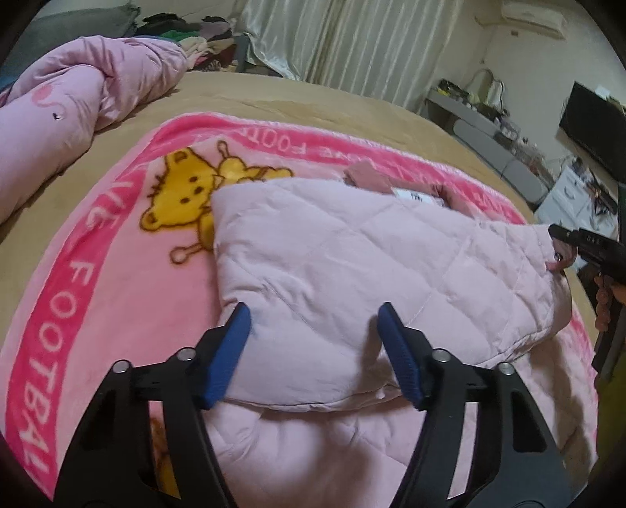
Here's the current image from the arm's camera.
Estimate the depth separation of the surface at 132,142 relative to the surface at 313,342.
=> Approx. 24.7cm
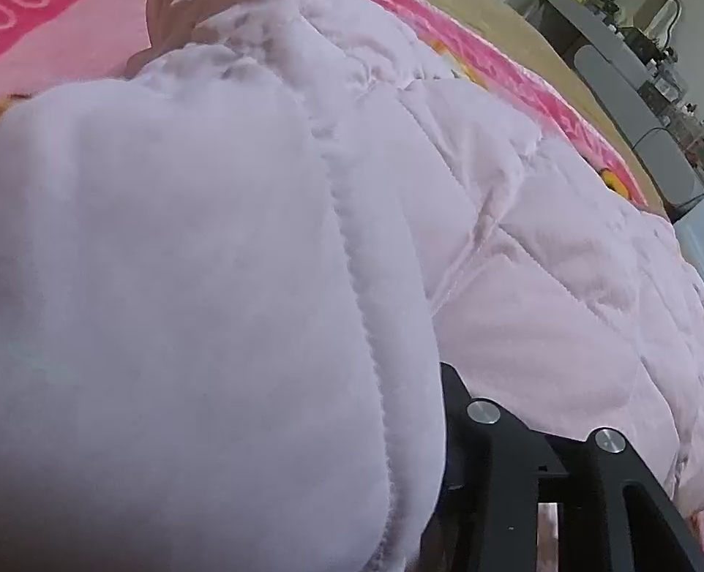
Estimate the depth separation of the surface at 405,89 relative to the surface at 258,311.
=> Approx. 10.3cm
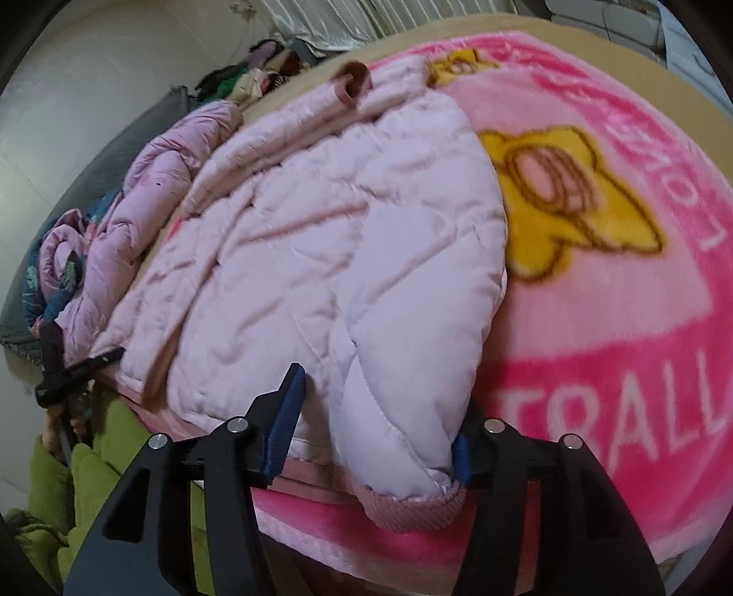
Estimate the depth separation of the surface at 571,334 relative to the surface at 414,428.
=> Approx. 3.5cm
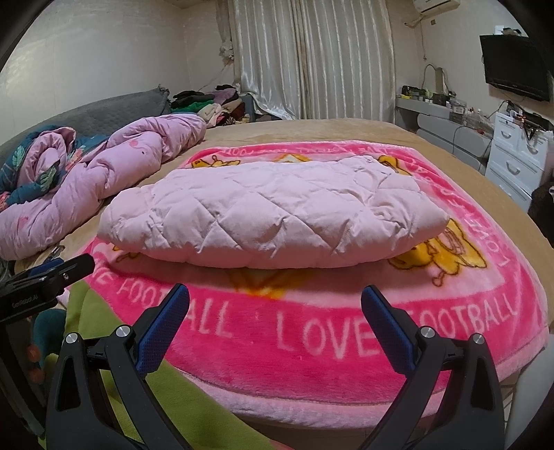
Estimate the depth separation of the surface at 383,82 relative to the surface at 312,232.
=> Approx. 182.7cm
